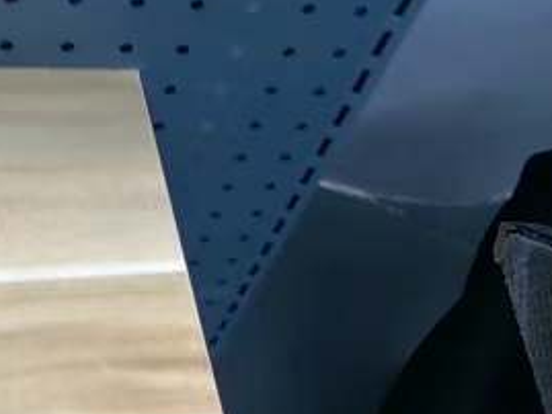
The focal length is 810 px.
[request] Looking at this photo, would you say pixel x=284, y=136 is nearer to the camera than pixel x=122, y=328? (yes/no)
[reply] No
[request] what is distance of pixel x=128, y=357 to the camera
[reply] 25.3 cm
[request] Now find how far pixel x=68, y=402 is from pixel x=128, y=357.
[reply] 2.5 cm
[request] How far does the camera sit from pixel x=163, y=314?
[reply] 26.8 cm
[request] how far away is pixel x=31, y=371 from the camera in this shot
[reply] 23.8 cm
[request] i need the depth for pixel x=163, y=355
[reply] 25.8 cm
